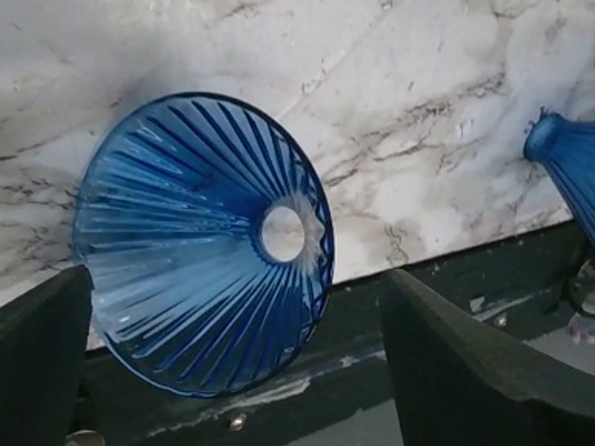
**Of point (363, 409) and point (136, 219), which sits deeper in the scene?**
point (363, 409)

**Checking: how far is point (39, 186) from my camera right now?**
19.7 cm

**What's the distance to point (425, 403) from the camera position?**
11.0 cm

